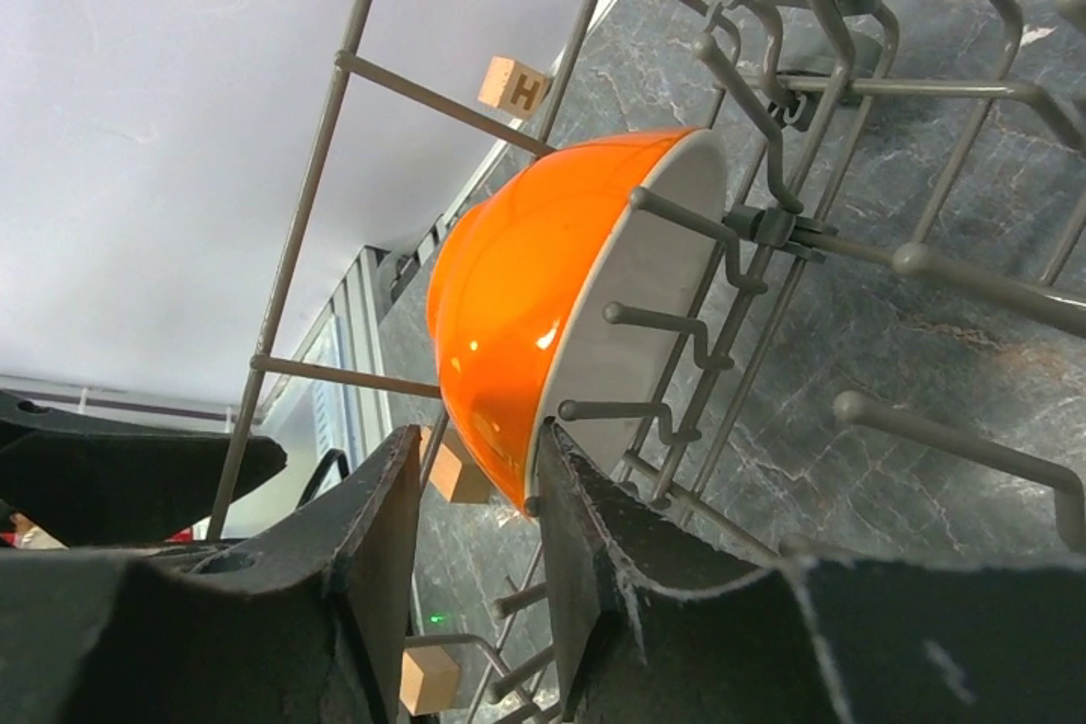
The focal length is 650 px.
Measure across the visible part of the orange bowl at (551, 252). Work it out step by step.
Physical size ≈ 6.3 cm
Edge pixels: (501, 190), (659, 373)
Apparent size = sqrt((659 - 501)^2 + (373 - 190)^2) = 242 px
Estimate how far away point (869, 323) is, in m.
0.21
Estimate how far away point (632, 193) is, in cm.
13.6
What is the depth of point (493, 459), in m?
0.16
